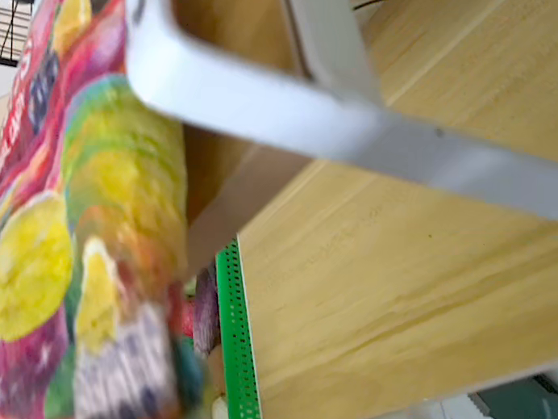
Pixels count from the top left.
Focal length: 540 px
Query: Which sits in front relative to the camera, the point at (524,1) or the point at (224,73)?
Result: point at (224,73)
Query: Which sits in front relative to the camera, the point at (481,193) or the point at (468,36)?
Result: point at (481,193)
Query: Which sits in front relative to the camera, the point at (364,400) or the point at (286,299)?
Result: point at (364,400)
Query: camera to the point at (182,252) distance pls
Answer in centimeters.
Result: 9.2
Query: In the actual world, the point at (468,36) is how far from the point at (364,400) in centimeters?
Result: 18.0
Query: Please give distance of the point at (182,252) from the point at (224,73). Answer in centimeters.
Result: 3.4
